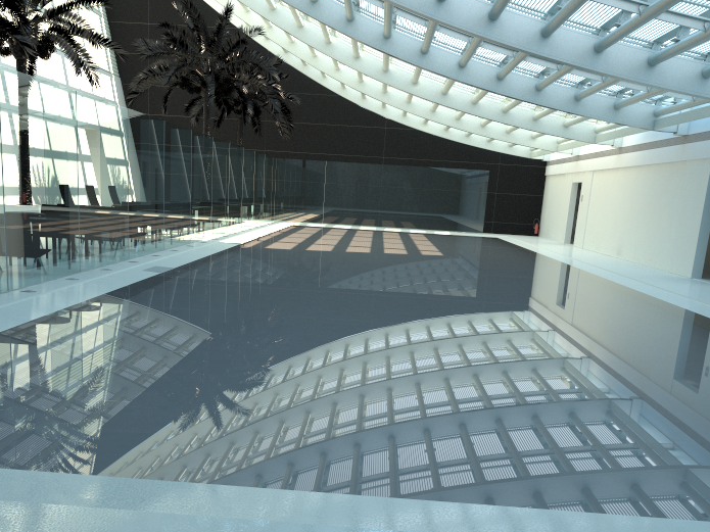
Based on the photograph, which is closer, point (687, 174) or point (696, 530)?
point (696, 530)

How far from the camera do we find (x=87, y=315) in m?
10.1

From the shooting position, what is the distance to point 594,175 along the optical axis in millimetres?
32502

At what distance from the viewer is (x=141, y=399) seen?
6259mm

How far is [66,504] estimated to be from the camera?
13.1 ft

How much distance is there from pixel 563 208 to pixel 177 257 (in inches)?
866

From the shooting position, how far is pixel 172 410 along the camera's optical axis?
5.99 m

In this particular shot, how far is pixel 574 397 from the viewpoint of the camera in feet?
24.0

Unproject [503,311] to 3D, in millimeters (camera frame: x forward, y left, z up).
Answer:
(12884, -2098, -655)

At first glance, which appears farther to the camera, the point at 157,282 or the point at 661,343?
the point at 157,282

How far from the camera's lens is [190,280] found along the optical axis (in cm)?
1449

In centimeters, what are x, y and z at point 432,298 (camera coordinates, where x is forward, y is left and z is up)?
(1403, -120, -51)

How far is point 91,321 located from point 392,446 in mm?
5264

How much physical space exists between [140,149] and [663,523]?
14.9 metres

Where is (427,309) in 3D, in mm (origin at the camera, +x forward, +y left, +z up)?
(12570, -1005, -609)

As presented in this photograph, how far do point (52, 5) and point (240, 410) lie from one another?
31.7 m

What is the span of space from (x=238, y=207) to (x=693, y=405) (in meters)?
24.1

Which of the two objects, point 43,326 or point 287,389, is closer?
point 287,389

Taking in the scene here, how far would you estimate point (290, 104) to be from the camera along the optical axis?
41740mm

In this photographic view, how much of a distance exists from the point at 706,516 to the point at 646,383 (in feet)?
12.1

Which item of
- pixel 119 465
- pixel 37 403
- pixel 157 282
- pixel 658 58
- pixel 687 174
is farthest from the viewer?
pixel 687 174

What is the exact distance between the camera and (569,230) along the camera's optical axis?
118 feet

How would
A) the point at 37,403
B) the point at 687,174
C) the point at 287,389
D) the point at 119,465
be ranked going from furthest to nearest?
the point at 687,174 > the point at 287,389 > the point at 37,403 > the point at 119,465
